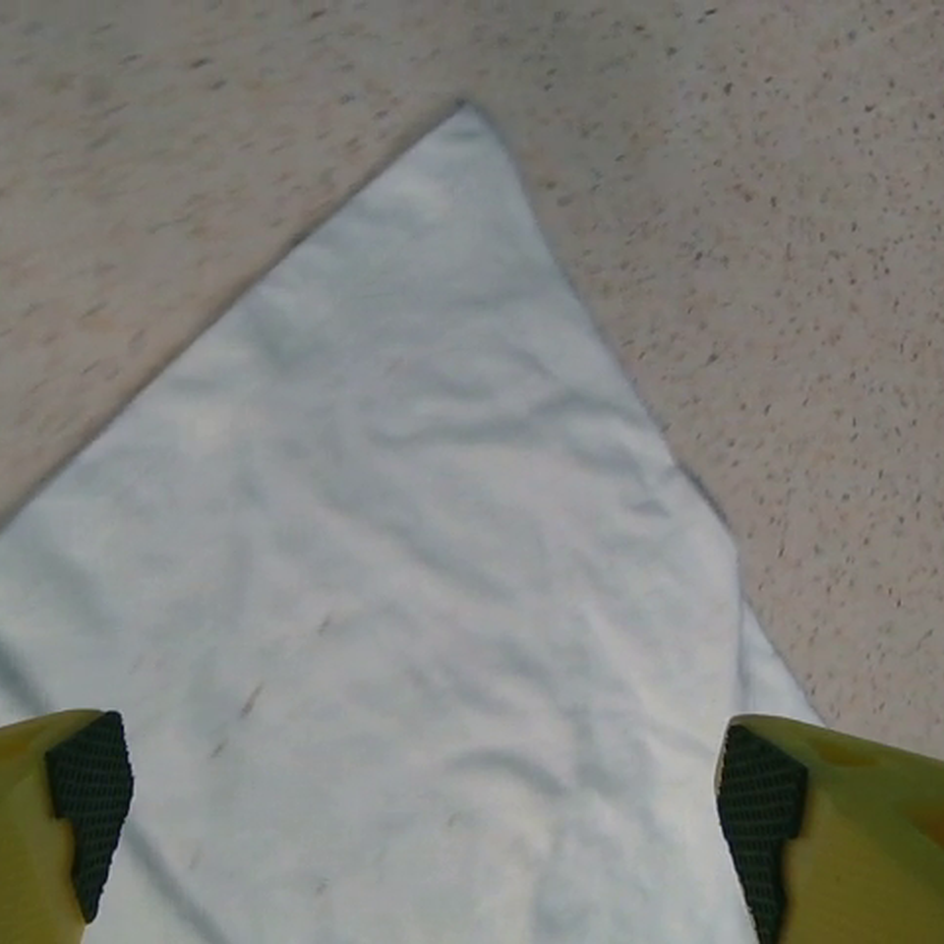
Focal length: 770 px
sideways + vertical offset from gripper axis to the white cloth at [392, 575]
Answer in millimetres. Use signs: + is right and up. (-8, -63)
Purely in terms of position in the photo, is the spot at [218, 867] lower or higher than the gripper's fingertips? lower
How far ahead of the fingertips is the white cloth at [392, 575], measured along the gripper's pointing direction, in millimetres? 128
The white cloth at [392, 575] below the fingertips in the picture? no
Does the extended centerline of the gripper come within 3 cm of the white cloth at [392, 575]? no
